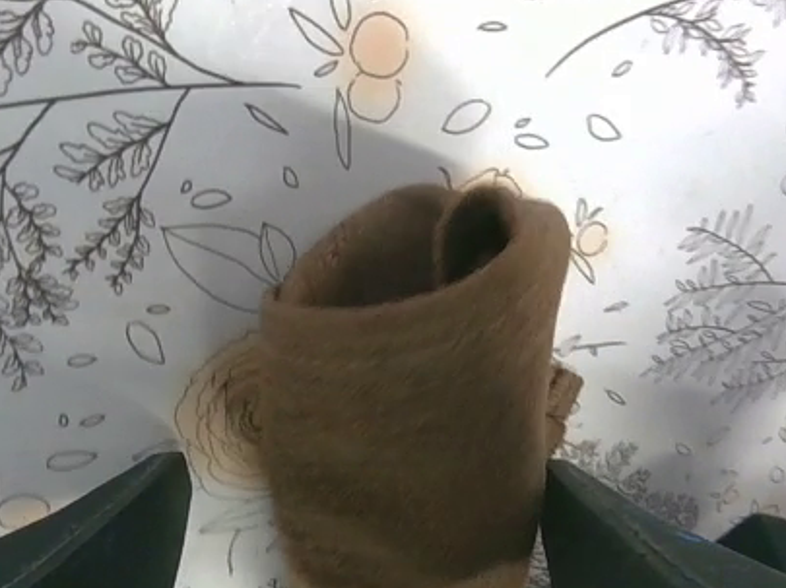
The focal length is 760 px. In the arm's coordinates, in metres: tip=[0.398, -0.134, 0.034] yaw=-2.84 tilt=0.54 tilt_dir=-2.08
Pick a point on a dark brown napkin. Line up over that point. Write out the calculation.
Dark brown napkin: pixel (414, 404)
Spot straight below the gripper: (360, 475)
Error right in the picture ≈ 0.003 m
Error up in the picture ≈ 0.024 m
Picture right, in the arm's axes = (cos(yaw), sin(yaw)) = (cos(-2.84), sin(-2.84)) = (-0.955, -0.297)
Picture up, in the arm's axes = (-sin(yaw), cos(yaw)) = (0.297, -0.955)
Move = error right × picture right + error up × picture up = 0.003 × (-0.955, -0.297) + 0.024 × (0.297, -0.955) = (0.004, -0.024) m
Goal = tip + move = (0.398, -0.134) + (0.004, -0.024) = (0.402, -0.158) m
Distance to move = √(0.004² + (-0.024)²) = 0.024 m
Lined up before moving (within 0.02 m)? 0.024 ≥ 0.02, so no
